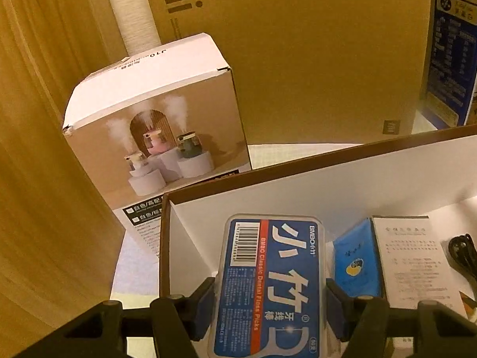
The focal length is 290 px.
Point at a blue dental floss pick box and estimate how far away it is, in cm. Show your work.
Location: (269, 316)
Opposite edges: (217, 288), (323, 291)
Size in the image = sqrt((323 - 217)^2 + (291 - 288)^2) = 106 px
Physical size ≈ 4.9 cm
Distance = focal length * physical size / size in the image = 290 * 4.9 / 106 = 13.4 cm
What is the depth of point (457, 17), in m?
0.252
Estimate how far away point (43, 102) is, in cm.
19.4
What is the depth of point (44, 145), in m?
0.199
